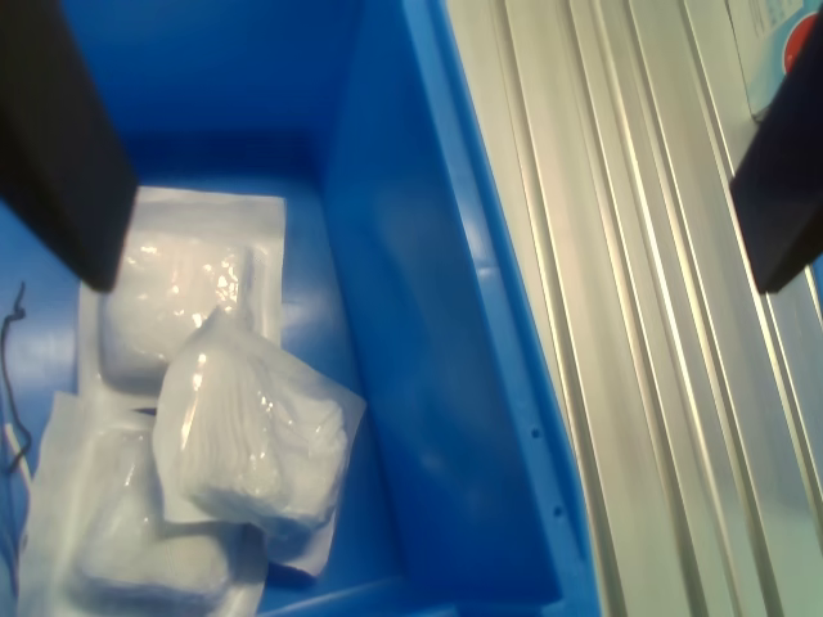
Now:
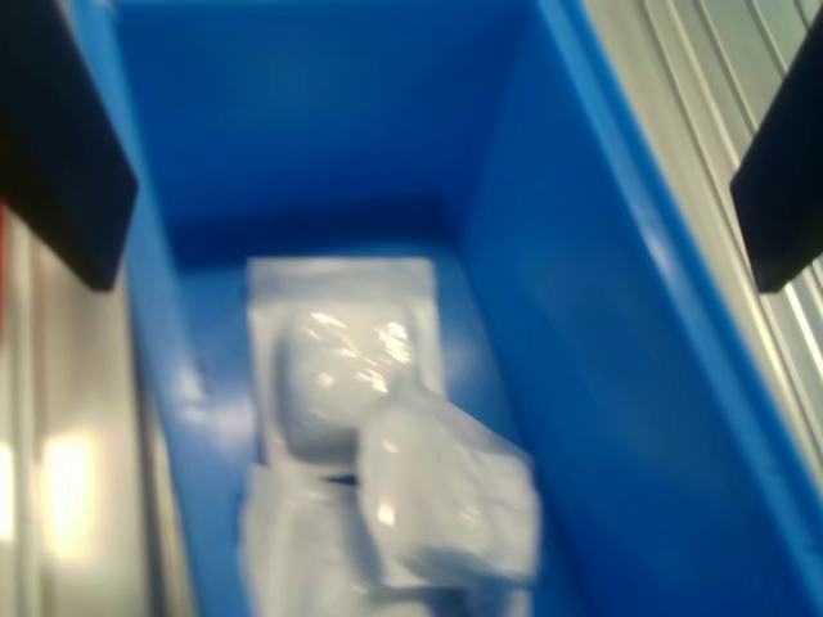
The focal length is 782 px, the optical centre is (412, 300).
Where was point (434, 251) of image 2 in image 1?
[293, 190]
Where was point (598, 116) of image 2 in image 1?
[419, 69]
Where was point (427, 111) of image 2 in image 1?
[277, 44]
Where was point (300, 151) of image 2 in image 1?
[140, 72]
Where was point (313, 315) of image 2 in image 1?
[141, 246]
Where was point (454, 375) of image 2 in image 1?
[296, 318]
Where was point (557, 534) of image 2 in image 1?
[378, 480]
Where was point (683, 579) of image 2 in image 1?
[461, 533]
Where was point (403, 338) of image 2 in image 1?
[236, 275]
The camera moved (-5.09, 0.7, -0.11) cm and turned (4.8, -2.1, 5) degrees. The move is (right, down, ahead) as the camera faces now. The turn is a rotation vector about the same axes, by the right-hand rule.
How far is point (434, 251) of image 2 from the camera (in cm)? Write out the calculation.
In image 1: (293, 190)
Lens distortion: small
Corrected for the turn = (293, 190) rotated by (-4.8, 2.1, -5) degrees = (317, 266)
Parallax in x = 317 - 434 = -117 px
Pixels from centre = 317 - 412 = -95 px
Depth = (focal length * move right - pixels from centre * move ahead) / parallax = (782 * (-5.09) - (-95) * (-0.11)) / (-117) = (-3980.38 - 10.45) / (-117) = -3990.83 / (-117) = 34.1 cm
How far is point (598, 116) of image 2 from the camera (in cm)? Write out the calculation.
In image 1: (419, 69)
Lens distortion: small
Corrected for the turn = (419, 69) rotated by (-4.8, 2.1, -5) degrees = (430, 138)
Parallax in x = 430 - 598 = -168 px
Pixels from centre = 430 - 412 = 18 px
Depth = (focal length * move right - pixels from centre * move ahead) / parallax = (782 * (-5.09) - 18 * (-0.11)) / (-168) = (-3980.38 - (-1.98)) / (-168) = -3978.4 / (-168) = 23.7 cm
